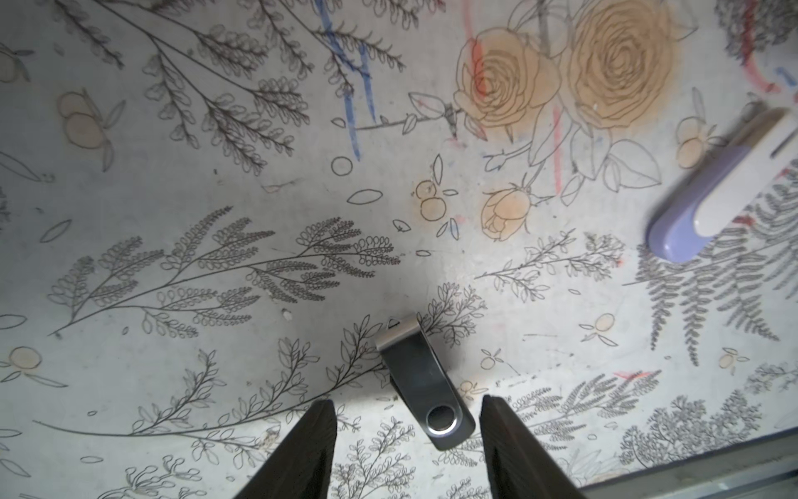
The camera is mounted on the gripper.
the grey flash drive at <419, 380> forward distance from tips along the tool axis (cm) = 0.6
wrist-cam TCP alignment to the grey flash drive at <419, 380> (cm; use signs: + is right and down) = 0.6, -0.6
